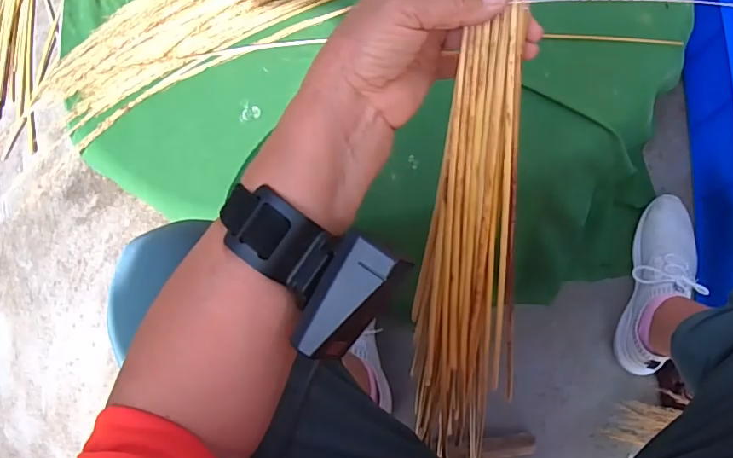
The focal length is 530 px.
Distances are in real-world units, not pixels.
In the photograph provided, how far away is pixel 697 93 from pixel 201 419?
796mm

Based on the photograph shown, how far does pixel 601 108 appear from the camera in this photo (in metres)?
0.525

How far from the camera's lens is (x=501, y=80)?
28.3 centimetres

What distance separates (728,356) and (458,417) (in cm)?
23.5

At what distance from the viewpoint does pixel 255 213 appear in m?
0.256

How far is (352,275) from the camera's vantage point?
250mm

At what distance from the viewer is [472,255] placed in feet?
1.125

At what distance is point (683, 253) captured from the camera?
0.621 m

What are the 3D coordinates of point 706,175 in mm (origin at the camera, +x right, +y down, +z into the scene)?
(487, -99, 651)

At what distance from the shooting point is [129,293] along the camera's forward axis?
312mm

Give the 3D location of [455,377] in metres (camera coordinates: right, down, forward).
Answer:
(0.069, 0.117, 0.397)

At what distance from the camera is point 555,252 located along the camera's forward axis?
0.654 metres

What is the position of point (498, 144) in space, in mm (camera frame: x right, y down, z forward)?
(76, -52, 303)

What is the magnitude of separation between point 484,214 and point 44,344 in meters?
0.834

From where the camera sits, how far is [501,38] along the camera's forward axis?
0.889 ft
